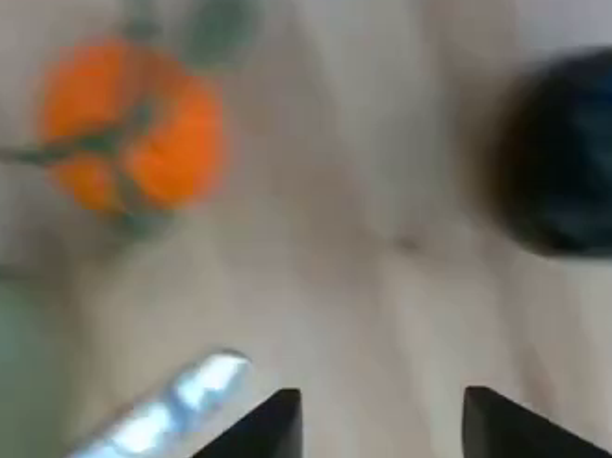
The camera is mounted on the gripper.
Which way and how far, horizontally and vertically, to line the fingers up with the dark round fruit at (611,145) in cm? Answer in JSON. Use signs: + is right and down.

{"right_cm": 5.3, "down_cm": -4.4}

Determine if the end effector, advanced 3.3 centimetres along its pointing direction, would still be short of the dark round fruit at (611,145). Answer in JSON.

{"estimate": true}

